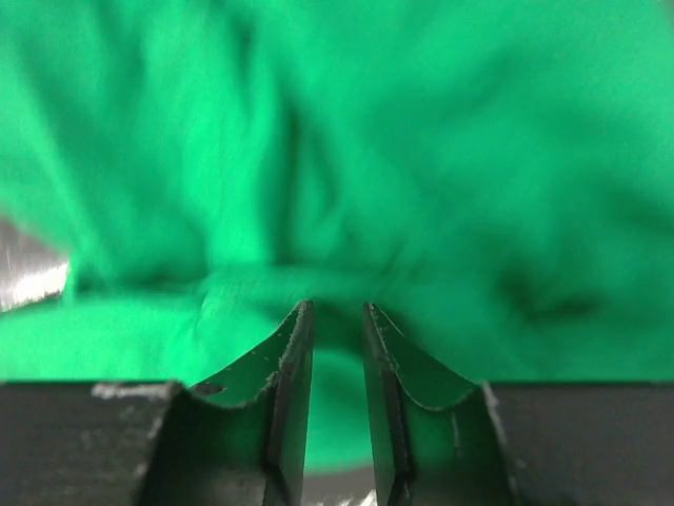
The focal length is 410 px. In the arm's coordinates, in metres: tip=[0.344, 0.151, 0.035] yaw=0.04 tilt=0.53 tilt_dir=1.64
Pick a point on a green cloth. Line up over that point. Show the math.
Green cloth: at (455, 163)
Spot straight below the gripper: (336, 303)
Offset right in the image ≈ 0.042 m
Offset up in the image ≈ 0.050 m
Image right, in the arm's axes = (cos(yaw), sin(yaw)) = (cos(0.04), sin(0.04)) = (0.999, 0.040)
Image up, in the arm's axes = (-sin(yaw), cos(yaw)) = (-0.040, 0.999)
Move = offset right * image right + offset up * image up = 0.042 * (0.999, 0.040) + 0.050 * (-0.040, 0.999) = (0.040, 0.052) m
Target = tip + move = (0.344, 0.151) + (0.040, 0.052) = (0.384, 0.203) m
Length of the move = sqrt(0.040^2 + 0.052^2) = 0.066 m
Lined up before moving (within 0.02 m)? 0.066 >= 0.02, so no
